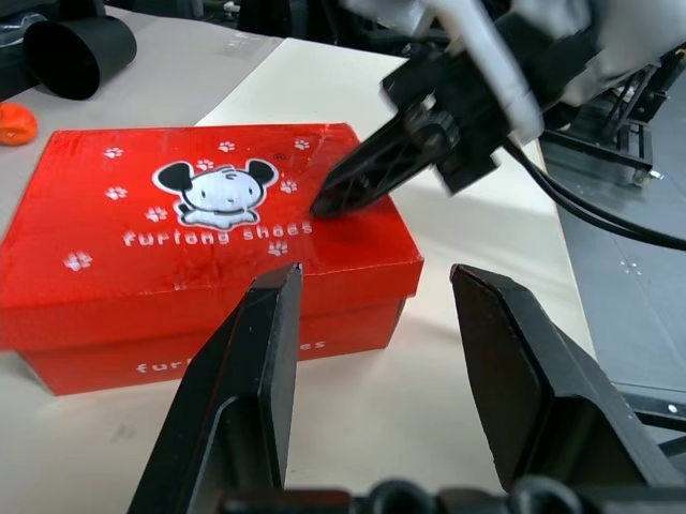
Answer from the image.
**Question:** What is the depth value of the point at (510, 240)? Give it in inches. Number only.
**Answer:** 14

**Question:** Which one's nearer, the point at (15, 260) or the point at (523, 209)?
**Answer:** point at (15, 260)

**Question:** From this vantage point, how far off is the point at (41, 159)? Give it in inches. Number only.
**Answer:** 9

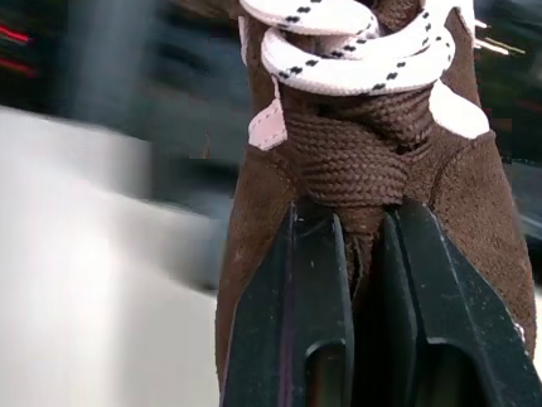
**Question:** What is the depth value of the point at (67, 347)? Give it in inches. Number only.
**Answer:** 13

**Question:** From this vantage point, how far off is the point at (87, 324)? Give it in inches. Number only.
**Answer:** 13

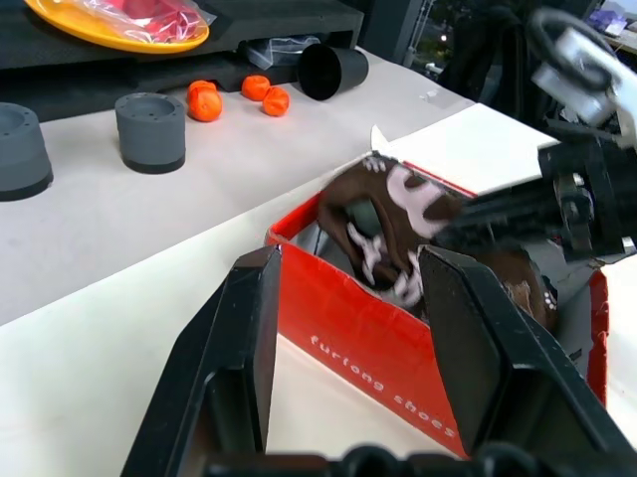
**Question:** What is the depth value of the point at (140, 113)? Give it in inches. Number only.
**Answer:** 14

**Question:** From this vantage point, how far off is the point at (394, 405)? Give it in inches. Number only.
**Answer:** 10

